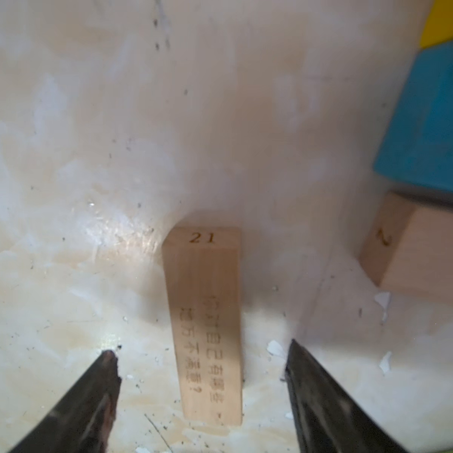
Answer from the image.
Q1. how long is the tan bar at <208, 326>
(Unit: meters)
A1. It comes to about 0.08 meters.

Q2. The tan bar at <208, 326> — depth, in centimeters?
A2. Looks like 9 centimeters.

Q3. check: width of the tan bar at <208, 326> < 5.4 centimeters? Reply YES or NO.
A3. YES

